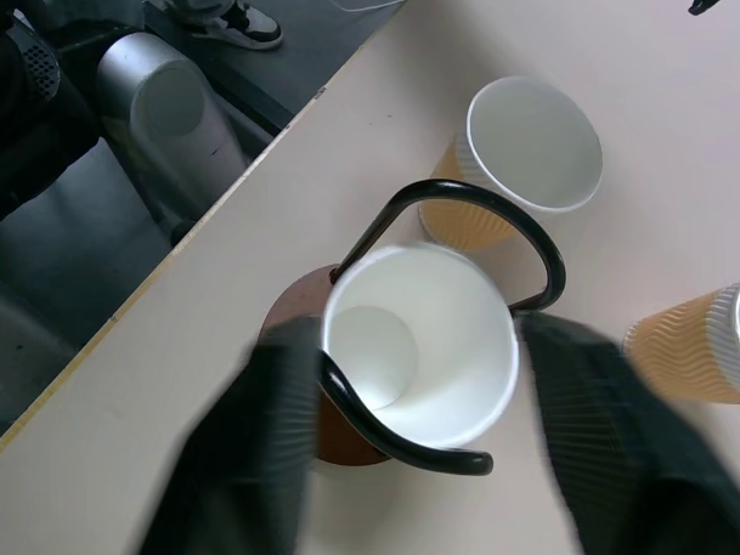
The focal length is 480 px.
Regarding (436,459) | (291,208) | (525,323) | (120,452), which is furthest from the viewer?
(291,208)

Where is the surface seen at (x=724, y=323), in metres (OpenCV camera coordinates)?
(0.177, 0.023, 0.237)

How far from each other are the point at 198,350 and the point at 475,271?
145mm

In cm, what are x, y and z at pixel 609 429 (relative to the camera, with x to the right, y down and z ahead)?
(3.3, 2.1, 6.6)

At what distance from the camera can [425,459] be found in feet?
0.431

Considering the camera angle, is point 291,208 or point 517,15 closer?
point 291,208

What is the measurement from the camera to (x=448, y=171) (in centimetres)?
24.0

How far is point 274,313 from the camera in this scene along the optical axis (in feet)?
0.823

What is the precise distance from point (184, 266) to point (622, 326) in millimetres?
277

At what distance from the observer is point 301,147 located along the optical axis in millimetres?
285

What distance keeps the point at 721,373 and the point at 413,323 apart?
6.32 inches

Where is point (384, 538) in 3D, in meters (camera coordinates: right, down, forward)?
(0.007, 0.130, 0.236)

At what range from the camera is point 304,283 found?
0.849 ft

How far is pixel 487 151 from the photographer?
0.254 m

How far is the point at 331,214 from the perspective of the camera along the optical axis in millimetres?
278

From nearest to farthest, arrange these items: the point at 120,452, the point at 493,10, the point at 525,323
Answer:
the point at 525,323
the point at 120,452
the point at 493,10

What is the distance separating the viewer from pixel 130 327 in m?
0.233

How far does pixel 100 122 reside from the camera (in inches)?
14.91

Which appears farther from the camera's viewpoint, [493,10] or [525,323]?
[493,10]

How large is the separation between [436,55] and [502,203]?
22.9 centimetres

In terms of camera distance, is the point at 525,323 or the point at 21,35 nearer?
the point at 525,323

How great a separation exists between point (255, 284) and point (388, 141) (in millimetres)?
126

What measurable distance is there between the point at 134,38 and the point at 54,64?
0.248 ft
